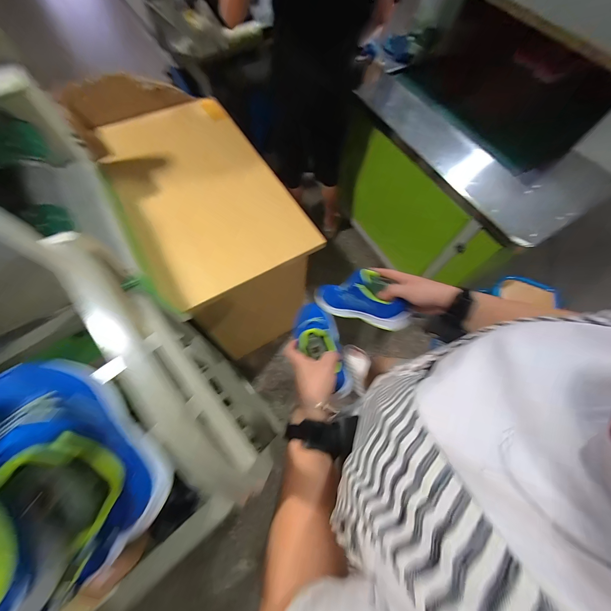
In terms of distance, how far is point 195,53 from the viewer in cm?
103.2

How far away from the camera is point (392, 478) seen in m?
0.183

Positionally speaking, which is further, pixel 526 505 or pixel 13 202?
pixel 13 202

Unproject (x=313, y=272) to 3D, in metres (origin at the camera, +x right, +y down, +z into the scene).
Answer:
(0.053, -0.229, 1.823)

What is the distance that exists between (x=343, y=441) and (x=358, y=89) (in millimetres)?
1372

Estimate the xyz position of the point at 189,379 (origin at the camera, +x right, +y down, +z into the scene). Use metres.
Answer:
(-0.131, 0.083, 0.294)

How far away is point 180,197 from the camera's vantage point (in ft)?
2.703

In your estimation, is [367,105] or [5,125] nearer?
[5,125]

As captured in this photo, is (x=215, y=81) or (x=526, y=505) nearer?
(x=526, y=505)

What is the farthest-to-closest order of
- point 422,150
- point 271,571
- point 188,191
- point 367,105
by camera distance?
point 422,150 > point 367,105 > point 188,191 > point 271,571

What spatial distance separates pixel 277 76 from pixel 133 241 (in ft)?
3.193

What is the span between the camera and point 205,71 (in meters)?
1.201

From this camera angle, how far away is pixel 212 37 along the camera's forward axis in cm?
100.1

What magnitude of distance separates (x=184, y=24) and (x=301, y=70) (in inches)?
17.78

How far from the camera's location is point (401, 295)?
480 mm

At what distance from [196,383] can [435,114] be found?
1496 millimetres

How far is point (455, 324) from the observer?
0.447 metres

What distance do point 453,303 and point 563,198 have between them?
131.9 cm

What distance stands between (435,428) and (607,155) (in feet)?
5.132

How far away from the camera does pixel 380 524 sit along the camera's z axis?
16.4 cm

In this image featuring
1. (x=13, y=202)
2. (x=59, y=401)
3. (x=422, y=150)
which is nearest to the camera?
(x=59, y=401)

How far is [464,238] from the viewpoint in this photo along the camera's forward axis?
1.042 m

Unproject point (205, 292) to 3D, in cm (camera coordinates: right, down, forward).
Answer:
(-26.5, -3.3, 69.2)
